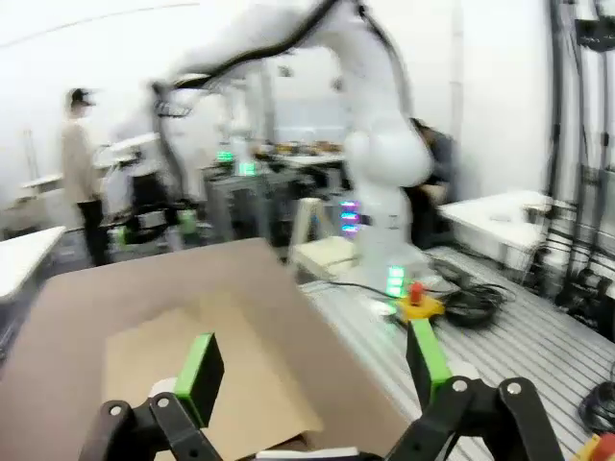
### Work out how far pixel (547,324) is from the camera's viewpoint.
(a) 101.7 centimetres
(b) 232.4 centimetres
(c) 153.7 centimetres
(d) 67.2 centimetres
d

### What depth would a depth sensor at the camera report for pixel (339,367)?
(a) 14.8 centimetres
(b) 46.1 centimetres
(c) 26.1 centimetres
b

### how far between pixel (541,418) and pixel (372,288)
(a) 77.4 centimetres
(b) 131.0 centimetres
a

### How far do you reckon pixel (241,269) is from pixel (547,324)?
(a) 72.8 centimetres
(b) 18.1 centimetres
(c) 36.3 centimetres
(d) 9.0 centimetres
a

### In terms of distance from the camera, does pixel (594,333) exceed pixel (541,418)?
(a) Yes
(b) No
a

### What's the range from the camera to pixel (241,269)?
(a) 75.3 centimetres
(b) 23.2 centimetres
(c) 50.9 centimetres
(d) 34.4 centimetres
a

### which is deeper pixel (461,376) or pixel (372,288)
(a) pixel (372,288)
(b) pixel (461,376)
a

